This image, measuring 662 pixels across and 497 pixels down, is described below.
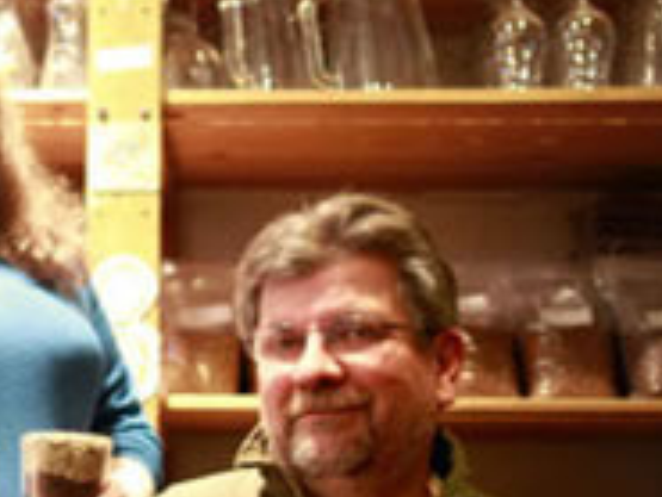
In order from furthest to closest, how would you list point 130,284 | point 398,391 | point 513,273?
point 513,273, point 130,284, point 398,391

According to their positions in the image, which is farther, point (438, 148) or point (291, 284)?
point (438, 148)

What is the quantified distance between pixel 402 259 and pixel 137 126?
717 mm

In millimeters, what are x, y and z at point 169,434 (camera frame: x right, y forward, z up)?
(-332, 2518, -387)

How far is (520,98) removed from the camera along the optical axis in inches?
85.3

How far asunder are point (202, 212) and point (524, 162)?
2.18ft

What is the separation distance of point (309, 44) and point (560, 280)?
0.62 m

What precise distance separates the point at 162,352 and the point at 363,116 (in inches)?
21.4

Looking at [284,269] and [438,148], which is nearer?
[284,269]

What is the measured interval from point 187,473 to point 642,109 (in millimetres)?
1117

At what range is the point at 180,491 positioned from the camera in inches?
60.2

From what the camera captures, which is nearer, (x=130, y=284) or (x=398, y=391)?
(x=398, y=391)

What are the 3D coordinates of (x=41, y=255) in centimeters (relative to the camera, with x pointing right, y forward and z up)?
(-37, 156, -1)

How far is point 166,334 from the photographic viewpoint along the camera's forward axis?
2187mm

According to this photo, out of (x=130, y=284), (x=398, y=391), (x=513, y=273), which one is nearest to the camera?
(x=398, y=391)

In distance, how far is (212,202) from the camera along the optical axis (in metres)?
2.68

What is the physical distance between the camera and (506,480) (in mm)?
2661

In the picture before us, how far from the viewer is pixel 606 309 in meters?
2.33

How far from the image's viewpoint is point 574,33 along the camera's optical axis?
2335 mm

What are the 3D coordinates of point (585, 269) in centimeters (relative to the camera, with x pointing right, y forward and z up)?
(44, 236, -4)

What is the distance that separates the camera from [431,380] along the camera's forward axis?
149cm

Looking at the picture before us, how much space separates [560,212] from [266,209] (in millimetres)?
618

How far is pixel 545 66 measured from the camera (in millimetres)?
2347
